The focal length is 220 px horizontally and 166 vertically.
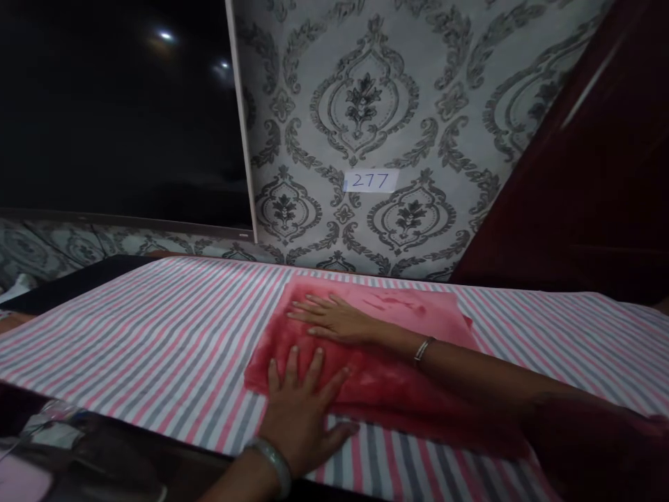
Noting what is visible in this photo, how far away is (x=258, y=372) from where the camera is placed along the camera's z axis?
0.336 meters

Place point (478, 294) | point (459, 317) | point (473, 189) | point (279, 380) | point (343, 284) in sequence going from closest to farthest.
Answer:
point (279, 380) < point (459, 317) < point (343, 284) < point (473, 189) < point (478, 294)

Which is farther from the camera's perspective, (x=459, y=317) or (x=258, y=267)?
(x=258, y=267)

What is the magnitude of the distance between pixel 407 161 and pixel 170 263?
77.5 cm

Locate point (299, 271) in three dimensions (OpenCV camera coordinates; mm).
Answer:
(-112, 84, 680)

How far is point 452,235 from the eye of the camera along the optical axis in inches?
26.99

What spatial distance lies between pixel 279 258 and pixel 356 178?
41.7 centimetres

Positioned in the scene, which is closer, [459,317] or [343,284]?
[459,317]

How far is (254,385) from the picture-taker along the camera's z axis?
1.080 ft

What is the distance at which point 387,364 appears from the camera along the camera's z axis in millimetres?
351

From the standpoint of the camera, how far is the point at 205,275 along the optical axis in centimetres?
61.1

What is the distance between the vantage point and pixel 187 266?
0.651 m

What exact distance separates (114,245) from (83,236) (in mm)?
140

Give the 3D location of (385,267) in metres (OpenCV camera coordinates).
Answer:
(0.161, 0.070, 0.762)

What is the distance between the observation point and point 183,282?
574 mm

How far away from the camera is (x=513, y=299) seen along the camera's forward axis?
66.5cm

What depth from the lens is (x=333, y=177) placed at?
1.919 ft

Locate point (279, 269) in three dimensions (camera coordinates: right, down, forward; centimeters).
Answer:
(-17.4, 7.7, 67.8)

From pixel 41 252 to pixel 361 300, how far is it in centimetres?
153.5

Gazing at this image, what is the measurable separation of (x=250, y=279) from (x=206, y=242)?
0.302 metres

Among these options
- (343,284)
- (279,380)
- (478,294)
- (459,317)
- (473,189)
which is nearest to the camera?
(279,380)

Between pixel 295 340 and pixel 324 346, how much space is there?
0.167 feet

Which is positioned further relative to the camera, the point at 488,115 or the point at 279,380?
the point at 488,115
